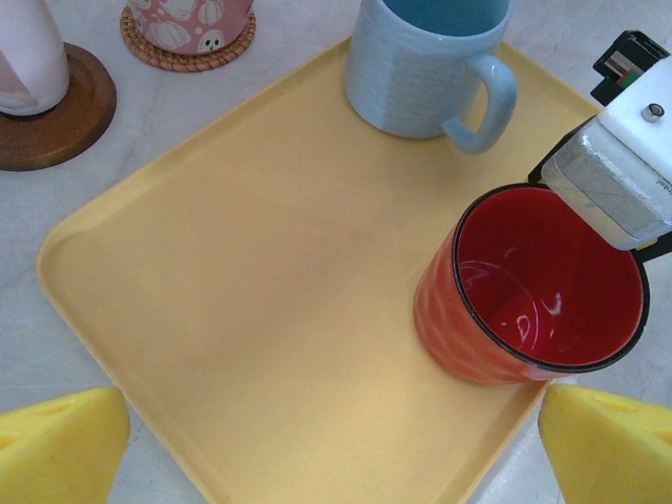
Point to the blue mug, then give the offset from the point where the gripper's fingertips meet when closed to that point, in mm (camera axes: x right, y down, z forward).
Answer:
[420, 68], offset (55, -148, 158)

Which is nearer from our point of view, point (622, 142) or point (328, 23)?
point (622, 142)

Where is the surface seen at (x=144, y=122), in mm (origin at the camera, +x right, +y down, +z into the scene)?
(-135, -95, 297)

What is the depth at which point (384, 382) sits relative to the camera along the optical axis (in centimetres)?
23.7

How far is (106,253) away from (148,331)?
0.06m

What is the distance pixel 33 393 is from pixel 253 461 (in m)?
0.13

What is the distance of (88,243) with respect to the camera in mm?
253

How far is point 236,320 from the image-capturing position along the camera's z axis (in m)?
0.24

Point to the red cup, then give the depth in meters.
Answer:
[462,316], 0.196 meters

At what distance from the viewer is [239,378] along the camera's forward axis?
0.757 feet

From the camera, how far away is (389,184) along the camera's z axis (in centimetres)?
29.0

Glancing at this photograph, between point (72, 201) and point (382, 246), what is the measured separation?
0.20m

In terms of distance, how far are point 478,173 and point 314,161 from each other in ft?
0.39

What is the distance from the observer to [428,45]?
0.24 m

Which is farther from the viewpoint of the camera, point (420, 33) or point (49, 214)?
point (49, 214)

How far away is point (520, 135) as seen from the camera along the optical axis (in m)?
0.32

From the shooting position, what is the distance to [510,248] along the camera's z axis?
0.831 feet

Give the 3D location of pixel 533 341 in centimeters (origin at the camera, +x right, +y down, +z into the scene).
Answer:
(12.2, 5.3, 24.5)

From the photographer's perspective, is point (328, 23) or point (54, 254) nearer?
point (54, 254)
